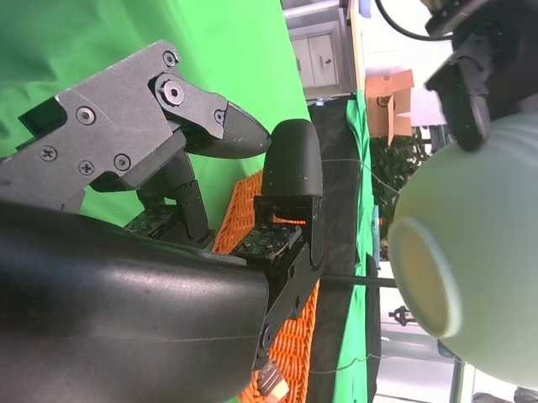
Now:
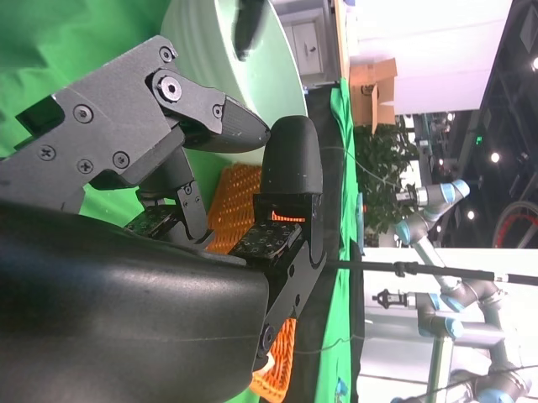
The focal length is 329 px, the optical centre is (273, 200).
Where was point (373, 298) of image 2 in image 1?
[390, 314]
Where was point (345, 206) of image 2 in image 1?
[362, 220]
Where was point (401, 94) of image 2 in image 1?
[417, 105]
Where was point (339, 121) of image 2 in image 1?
[355, 132]
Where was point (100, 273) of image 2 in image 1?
on the gripper
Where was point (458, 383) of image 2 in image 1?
out of view
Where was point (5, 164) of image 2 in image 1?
on the gripper
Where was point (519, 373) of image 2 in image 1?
out of view
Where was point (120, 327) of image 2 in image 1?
on the gripper
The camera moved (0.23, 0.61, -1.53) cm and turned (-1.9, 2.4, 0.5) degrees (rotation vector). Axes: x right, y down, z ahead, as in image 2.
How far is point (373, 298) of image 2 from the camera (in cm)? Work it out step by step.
Match in image 1: (390, 314)
Lens distortion: small
Corrected for the turn = (390, 314) rotated by (1.9, -2.4, -0.5) degrees = (374, 300)
Shift in y = 300 - 298 = 2 px, too small to triangulate
Estimated depth ~ 146.9 cm
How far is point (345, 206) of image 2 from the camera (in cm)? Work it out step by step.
Match in image 1: (362, 220)
Lens distortion: small
Corrected for the turn = (362, 220) rotated by (1.9, -2.4, -0.5) degrees = (347, 208)
Shift in x = 347 - 345 = 2 px, too small to triangulate
Estimated depth ~ 106.4 cm
